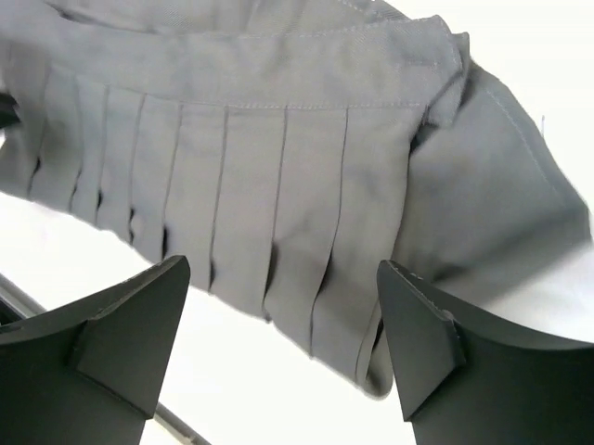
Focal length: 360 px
**Question:** how much farther is the spot at x=58, y=144 compared to the spot at x=548, y=42
In meters, please. Format: JSON
**Answer:** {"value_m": 0.197}

**Question:** Could you check which is nearer to the camera, the spot at x=466, y=48 or the spot at x=521, y=430? Format: JSON
**Answer:** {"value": "spot at x=521, y=430"}

**Question:** Which is farther away in this picture, the spot at x=58, y=189 or the spot at x=139, y=27? Format: JSON
**Answer:** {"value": "spot at x=58, y=189"}

**Question:** How far away does the spot at x=402, y=247 sit from the point where this was shot? In meters, please. Format: JSON
**Answer:** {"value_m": 0.218}

